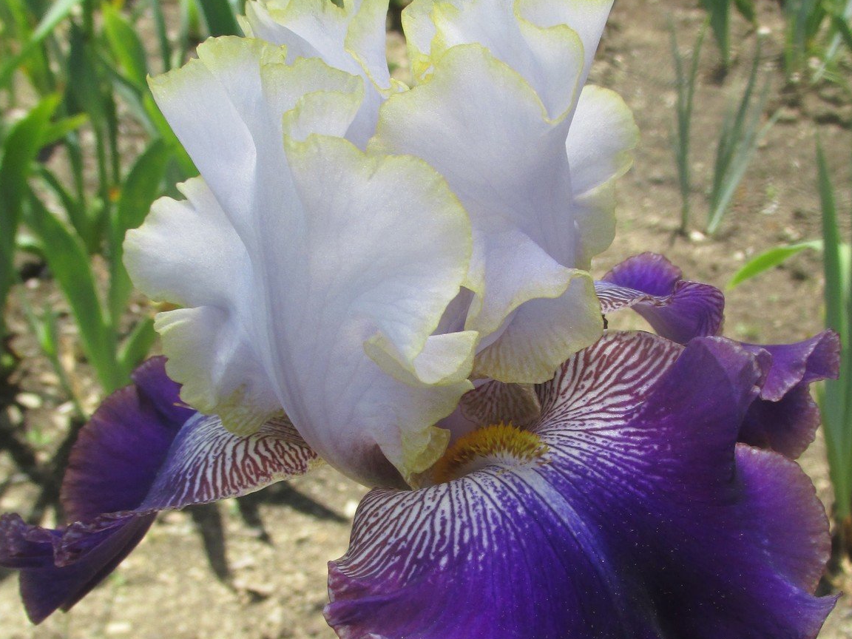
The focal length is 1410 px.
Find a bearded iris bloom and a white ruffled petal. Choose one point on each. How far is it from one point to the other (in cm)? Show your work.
Bearded iris bloom: at (465, 387), depth ~ 25.0 cm
White ruffled petal: at (306, 265), depth ~ 24.4 cm
Offset in the image plane ~ 3.4 cm
Depth offset = 25.0 - 24.4 = 0.6 cm
Straight-line distance = sqrt(offset in the image plane**2 + depth offset**2) = sqrt(3.4**2 + 0.6**2) = 3.5 cm
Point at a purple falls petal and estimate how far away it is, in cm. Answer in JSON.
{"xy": [606, 580], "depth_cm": 24.1}
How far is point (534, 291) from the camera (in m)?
0.249
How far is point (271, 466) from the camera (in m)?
0.277
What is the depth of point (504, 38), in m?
0.247
